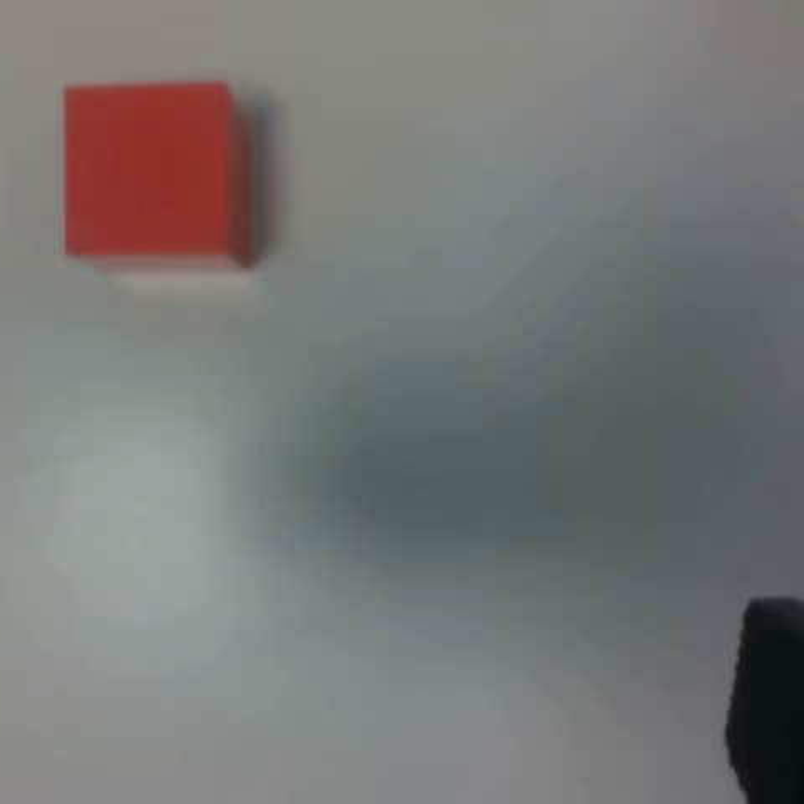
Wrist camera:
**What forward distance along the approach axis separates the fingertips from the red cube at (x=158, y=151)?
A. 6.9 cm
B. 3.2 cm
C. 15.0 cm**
C. 15.0 cm

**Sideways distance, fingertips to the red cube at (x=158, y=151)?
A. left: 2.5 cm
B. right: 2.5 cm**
A. left: 2.5 cm

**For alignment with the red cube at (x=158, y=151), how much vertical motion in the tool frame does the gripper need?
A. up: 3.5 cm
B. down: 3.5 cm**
A. up: 3.5 cm

